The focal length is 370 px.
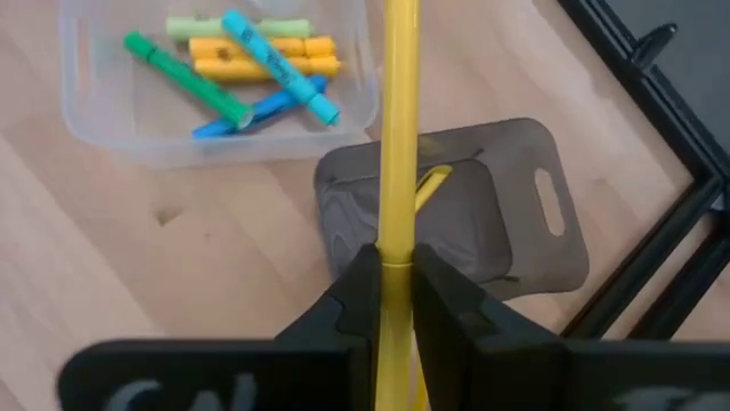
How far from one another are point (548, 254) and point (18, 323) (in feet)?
1.513

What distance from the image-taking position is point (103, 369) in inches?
1.39

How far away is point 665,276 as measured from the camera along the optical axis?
39.7cm

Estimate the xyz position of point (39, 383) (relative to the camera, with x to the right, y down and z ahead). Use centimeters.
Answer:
(-24.1, 13.0, 27.2)

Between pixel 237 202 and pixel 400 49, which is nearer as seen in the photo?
pixel 400 49

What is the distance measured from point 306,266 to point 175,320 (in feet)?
0.370

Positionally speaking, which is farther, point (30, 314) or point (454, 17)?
point (454, 17)

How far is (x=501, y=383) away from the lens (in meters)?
0.052

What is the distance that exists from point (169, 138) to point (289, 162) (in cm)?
10.2

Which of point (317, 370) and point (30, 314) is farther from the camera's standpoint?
point (30, 314)

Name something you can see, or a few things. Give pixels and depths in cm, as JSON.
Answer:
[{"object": "dark grey bin", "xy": [536, 228], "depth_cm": 38.1}]

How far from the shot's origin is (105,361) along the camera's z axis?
35 millimetres

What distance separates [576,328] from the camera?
0.360 m

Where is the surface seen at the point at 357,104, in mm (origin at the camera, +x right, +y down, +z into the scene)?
(-7, -98, 354)

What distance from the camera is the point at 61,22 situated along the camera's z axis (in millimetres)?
311

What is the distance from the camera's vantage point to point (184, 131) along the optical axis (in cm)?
31.6

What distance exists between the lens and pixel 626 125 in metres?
0.428

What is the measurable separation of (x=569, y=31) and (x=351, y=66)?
27.3 cm
